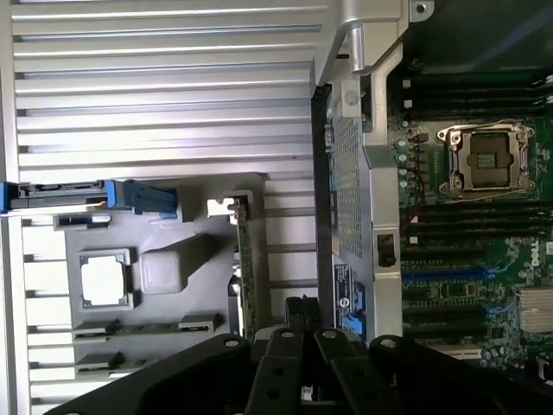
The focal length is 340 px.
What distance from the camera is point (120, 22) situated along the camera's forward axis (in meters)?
0.367

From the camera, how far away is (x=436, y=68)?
34.4 centimetres

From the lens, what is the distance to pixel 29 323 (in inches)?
14.65

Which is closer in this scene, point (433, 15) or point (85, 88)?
point (433, 15)

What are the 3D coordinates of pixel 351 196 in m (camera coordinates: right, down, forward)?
(0.057, -0.011, 0.257)

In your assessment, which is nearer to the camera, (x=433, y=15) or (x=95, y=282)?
(x=433, y=15)

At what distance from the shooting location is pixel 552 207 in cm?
34.7

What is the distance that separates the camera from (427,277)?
13.80 inches

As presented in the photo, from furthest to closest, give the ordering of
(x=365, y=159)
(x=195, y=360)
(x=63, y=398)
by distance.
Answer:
(x=63, y=398)
(x=365, y=159)
(x=195, y=360)

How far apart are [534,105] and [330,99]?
0.704 feet

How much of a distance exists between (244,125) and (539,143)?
1.022ft

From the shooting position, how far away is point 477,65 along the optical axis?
0.336m

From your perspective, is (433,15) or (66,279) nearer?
(433,15)

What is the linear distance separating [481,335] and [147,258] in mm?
344

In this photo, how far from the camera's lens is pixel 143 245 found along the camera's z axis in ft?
1.190

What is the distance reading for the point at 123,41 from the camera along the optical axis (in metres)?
0.369

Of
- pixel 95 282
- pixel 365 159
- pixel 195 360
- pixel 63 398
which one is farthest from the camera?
pixel 63 398

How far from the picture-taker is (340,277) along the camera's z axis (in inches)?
14.01

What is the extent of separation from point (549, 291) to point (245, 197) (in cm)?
32.7

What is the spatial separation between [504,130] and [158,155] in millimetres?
366

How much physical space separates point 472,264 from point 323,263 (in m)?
0.156

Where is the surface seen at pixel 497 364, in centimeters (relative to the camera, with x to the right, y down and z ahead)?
(23.4, 16.2, 35.5)

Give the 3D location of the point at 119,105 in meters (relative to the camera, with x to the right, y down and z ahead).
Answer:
(-0.171, -0.117, 0.371)
